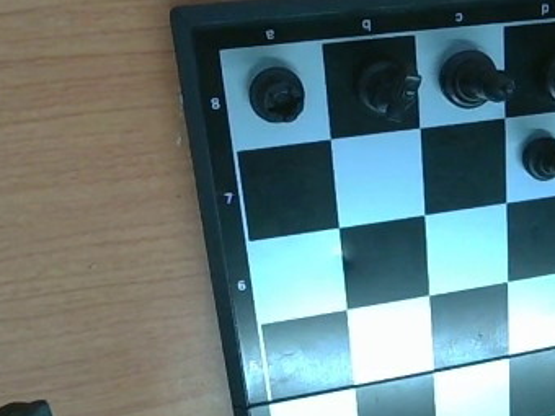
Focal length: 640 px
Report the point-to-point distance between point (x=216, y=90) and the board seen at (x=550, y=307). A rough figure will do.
About 152 mm.

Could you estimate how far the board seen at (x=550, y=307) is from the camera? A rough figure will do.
About 241 mm.

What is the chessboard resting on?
A wood-grain surface

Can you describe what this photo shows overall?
The photo looks down at a corner of a chessboard with dark and pale squares, resting on a wood-grain surface. A few dark chess pieces stand near the top of the board, and most of the visible squares are empty. A small part of a dark object shows at the bottom left edge.

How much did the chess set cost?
The photo can't show what the chess set cost.

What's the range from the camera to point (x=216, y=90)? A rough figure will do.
About 207 mm.

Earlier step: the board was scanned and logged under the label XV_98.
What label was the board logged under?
The board was logged under the label XV_98.

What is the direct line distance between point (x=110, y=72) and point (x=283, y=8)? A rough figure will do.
About 62 mm.

